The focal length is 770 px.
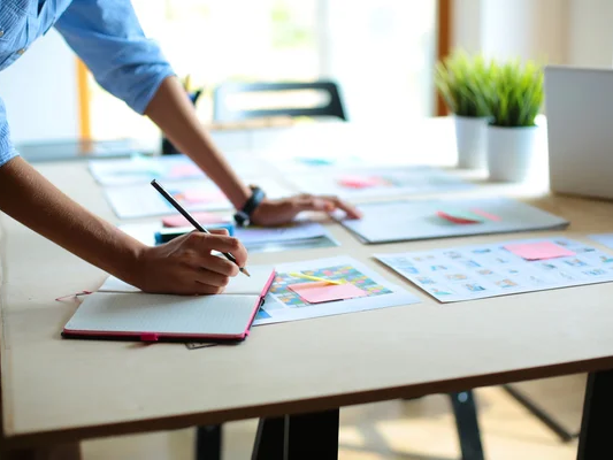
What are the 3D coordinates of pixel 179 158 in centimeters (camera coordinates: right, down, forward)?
(-33, -19, 202)

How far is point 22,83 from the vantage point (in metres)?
3.20

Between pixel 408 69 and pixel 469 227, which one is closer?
pixel 469 227

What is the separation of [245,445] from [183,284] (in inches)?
42.9

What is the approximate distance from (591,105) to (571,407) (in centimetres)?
100

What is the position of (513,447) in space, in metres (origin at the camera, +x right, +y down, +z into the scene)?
(0.52, 0.55, 1.94)

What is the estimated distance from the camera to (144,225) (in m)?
1.35

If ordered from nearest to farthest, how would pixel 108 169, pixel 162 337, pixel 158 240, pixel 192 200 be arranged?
pixel 162 337
pixel 158 240
pixel 192 200
pixel 108 169

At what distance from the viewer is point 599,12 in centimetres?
264

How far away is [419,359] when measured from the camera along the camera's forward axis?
810 millimetres

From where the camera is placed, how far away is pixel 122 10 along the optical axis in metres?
1.42

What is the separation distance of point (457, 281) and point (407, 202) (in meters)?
0.48

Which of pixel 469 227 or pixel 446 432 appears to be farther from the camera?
pixel 446 432

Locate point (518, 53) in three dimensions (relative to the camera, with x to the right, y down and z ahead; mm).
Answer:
(830, -693, 3041)

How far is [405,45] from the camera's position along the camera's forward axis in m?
3.64

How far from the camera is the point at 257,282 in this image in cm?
104

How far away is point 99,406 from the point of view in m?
0.71

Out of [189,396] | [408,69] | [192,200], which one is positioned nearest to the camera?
[189,396]

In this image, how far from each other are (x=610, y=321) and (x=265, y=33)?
3124 mm

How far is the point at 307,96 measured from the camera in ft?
13.8

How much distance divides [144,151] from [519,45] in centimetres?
167

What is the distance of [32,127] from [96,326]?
2593 millimetres
